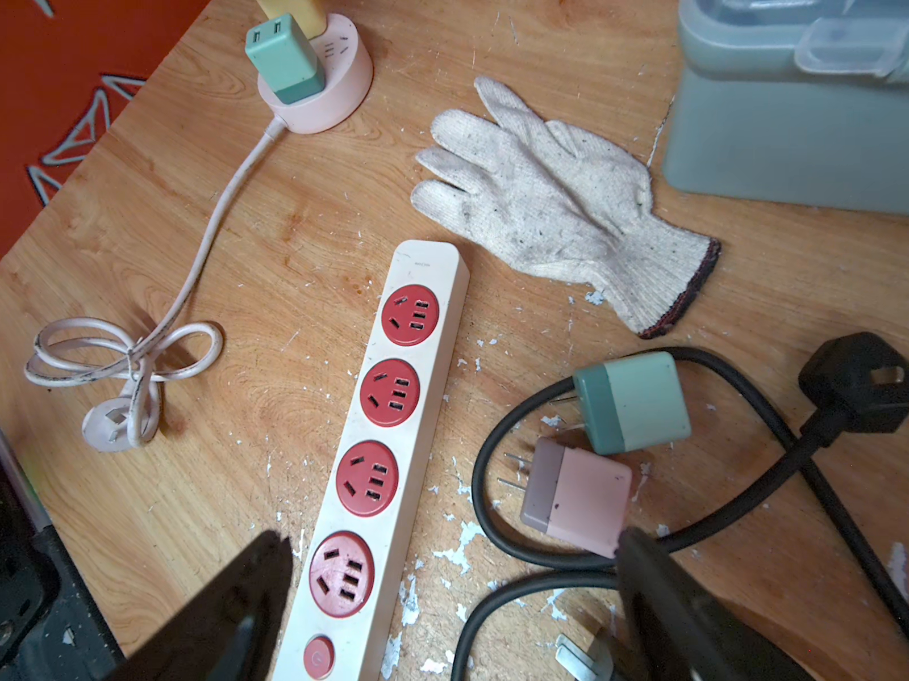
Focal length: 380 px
Suppose a gust pushed the black plug at x=860, y=381 leftward in the camera's view. Would that bring it nearer to the white power strip at x=330, y=646 side to side? yes
Compared with the black plug at x=860, y=381, does the green plug at x=281, y=55 need the focus ring turned more toward infinity? yes
If this shot were printed on clear film and looked at from the front, would the white power strip at x=330, y=646 appear on the left or right of the black plug at x=860, y=381? left
If someone said the white power strip at x=330, y=646 is farther from the camera than the green plug at x=281, y=55, would they be wrong or right? wrong
If the photo is trimmed a little at a time from the bottom, which of the white power strip at x=330, y=646 or the black plug at x=860, y=381 gets cut off first? the white power strip
